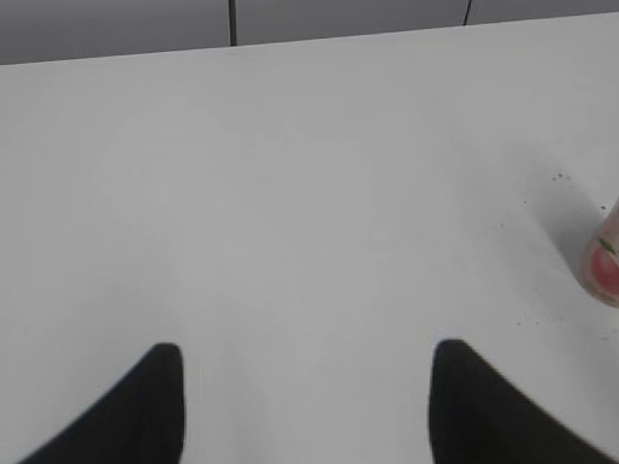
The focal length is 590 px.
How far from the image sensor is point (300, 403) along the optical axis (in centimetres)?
35.1

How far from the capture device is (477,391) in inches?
3.68

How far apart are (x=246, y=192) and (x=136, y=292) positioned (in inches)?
4.76

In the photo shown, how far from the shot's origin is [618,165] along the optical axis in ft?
1.65

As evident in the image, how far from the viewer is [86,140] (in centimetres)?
51.4

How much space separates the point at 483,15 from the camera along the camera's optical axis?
0.77 meters

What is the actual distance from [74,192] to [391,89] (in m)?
0.31

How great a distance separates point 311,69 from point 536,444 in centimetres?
55.4

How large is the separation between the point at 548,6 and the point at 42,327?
2.396 feet

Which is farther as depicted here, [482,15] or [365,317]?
[482,15]

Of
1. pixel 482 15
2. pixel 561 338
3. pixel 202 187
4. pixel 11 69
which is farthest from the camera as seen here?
pixel 482 15

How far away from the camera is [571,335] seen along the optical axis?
1.272 ft

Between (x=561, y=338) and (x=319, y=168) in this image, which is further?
(x=319, y=168)

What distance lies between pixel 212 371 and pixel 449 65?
1.333ft

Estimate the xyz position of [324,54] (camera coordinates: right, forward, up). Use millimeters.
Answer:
(16, 619, 187)

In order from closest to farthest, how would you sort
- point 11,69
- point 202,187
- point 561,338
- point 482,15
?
point 561,338, point 202,187, point 11,69, point 482,15

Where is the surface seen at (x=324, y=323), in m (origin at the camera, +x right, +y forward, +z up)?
(0.010, 0.389, -0.060)

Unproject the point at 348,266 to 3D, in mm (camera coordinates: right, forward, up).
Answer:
(28, 422, -25)

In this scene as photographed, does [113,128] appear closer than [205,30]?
Yes

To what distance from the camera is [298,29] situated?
0.73 meters

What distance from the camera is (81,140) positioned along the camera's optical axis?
0.51 meters

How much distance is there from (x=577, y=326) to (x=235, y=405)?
0.736ft

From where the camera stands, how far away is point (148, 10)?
0.66m
